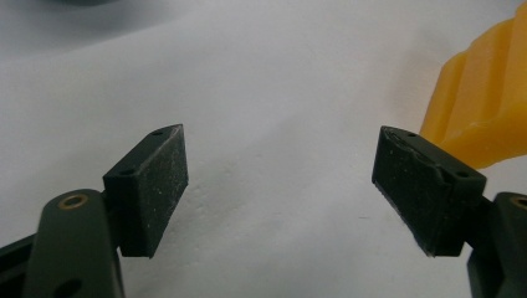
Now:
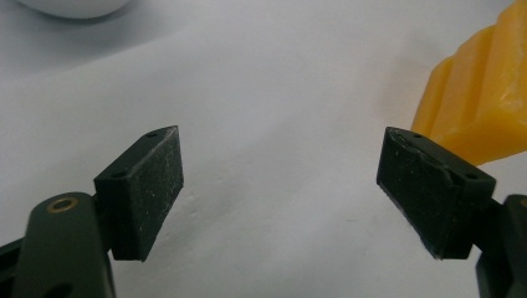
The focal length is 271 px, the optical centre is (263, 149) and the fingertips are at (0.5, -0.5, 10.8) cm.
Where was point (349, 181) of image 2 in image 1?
[361, 177]
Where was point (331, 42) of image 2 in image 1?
[341, 34]
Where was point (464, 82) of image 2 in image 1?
[482, 76]
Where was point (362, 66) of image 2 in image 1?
[372, 59]
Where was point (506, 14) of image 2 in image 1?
[523, 8]
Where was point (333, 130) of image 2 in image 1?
[344, 125]
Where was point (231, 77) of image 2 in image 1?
[239, 68]
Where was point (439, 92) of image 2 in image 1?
[452, 87]
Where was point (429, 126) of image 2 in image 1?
[443, 121]
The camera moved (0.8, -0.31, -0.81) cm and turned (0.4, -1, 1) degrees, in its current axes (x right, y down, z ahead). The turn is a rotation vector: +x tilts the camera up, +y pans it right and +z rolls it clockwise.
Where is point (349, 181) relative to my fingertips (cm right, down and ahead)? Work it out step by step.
Match in image 1: (361, 177)
Lens distortion: small
With the camera's turn undone = (361, 177) rotated by (-0.4, 1, -1) degrees = (367, 177)
Parallax in x = 367 − 349 = 18 px
Pixels from centre = 367 − 263 = 104 px
Depth = (focal length × move right − pixels from centre × move ahead) ÷ parallax = (271 × 0.8 − 104 × (-0.81)) ÷ 18 = (216.8 − (-84.24)) ÷ 18 = 301.04 ÷ 18 = 16.7 cm
Right of the camera = (x − centre x) × depth ÷ focal length = (349 − 263) × 16.7 ÷ 271 = 5.3 cm
Down from the camera = (y − centre y) × depth ÷ focal length = (181 − 149) × 16.7 ÷ 271 = 2.0 cm
From the fingertips = (right, down, depth) − fingertips = (5.3, 2.0, 16.7) − (0.5, -0.5, 10.8) = (4.8, 2.5, 5.9) cm
Between the fingers? no
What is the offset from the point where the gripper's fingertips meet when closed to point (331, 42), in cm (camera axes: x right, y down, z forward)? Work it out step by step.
Match in image 1: (341, 34)
Lens distortion: small
With the camera's turn undone = (341, 34) rotated by (-0.4, 1, -1) degrees = (344, 34)
Parallax in x = 344 − 331 = 13 px
Pixels from centre = 344 − 263 = 81 px
Depth = (focal length × move right − pixels from centre × move ahead) ÷ parallax = (271 × 0.8 − 81 × (-0.81)) ÷ 13 = (216.8 − (-65.61)) ÷ 13 = 282.41 ÷ 13 = 21.7 cm
Right of the camera = (x − centre x) × depth ÷ focal length = (331 − 263) × 21.7 ÷ 271 = 5.4 cm
Down from the camera = (y − centre y) × depth ÷ focal length = (42 − 149) × 21.7 ÷ 271 = -8.6 cm
From the fingertips = (right, down, depth) − fingertips = (5.4, -8.6, 21.7) − (0.5, -0.5, 10.8) = (4.9, -8.1, 10.9) cm
Between the fingers? no
